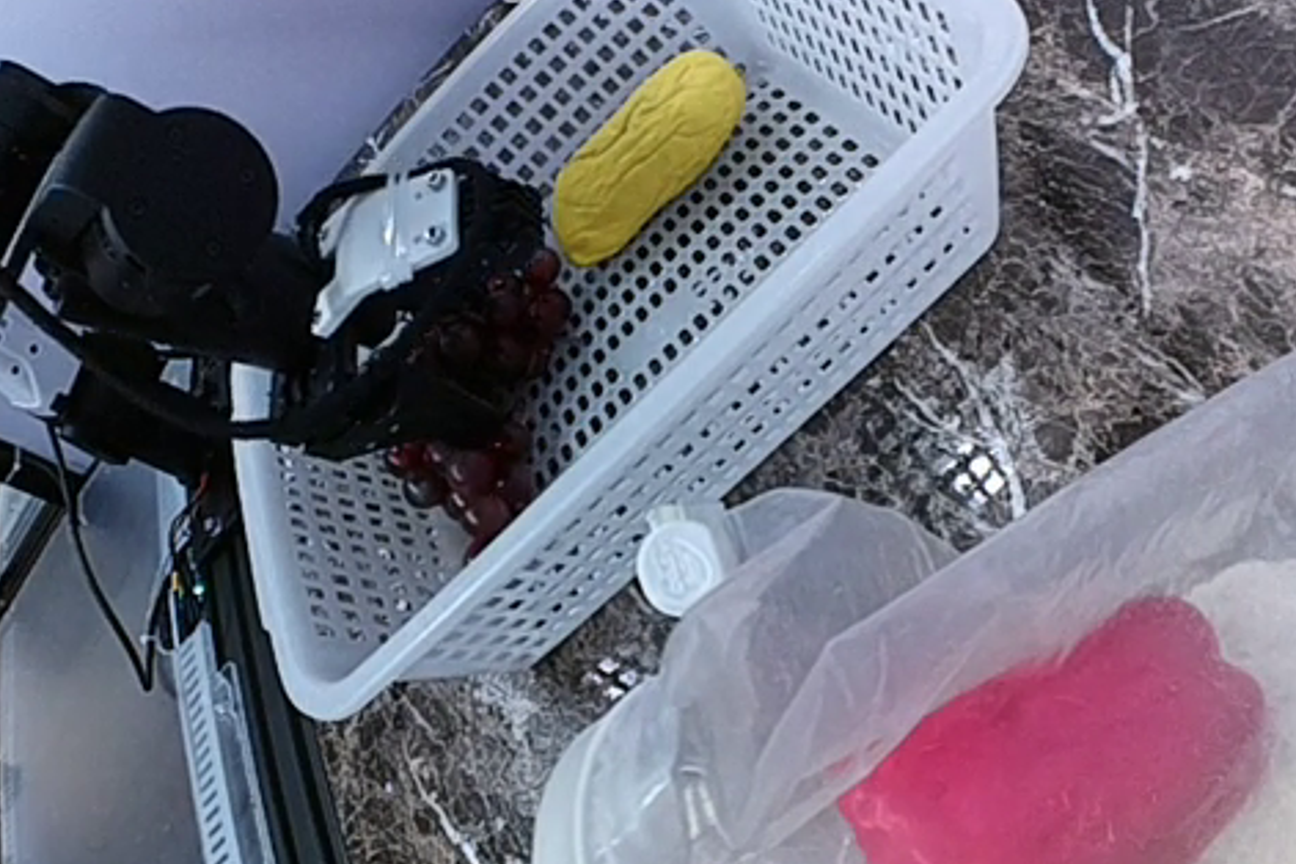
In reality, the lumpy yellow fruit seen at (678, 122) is 4.7 cm wide.
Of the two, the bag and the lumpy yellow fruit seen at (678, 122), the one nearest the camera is the bag.
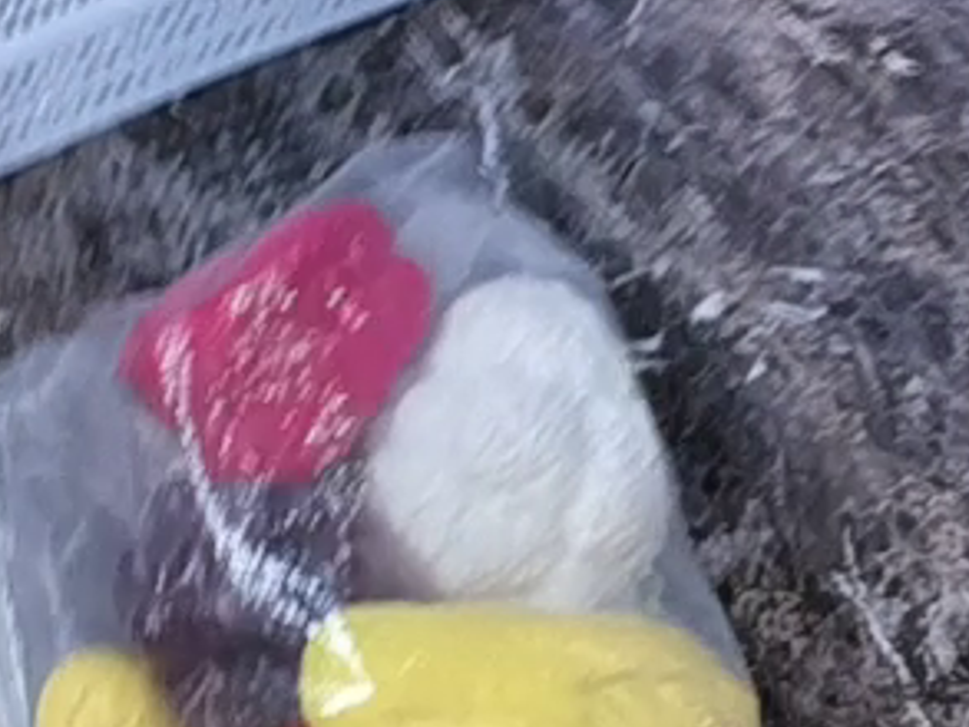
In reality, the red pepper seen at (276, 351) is 8.5 cm wide.
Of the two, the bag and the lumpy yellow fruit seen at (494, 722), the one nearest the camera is the lumpy yellow fruit.
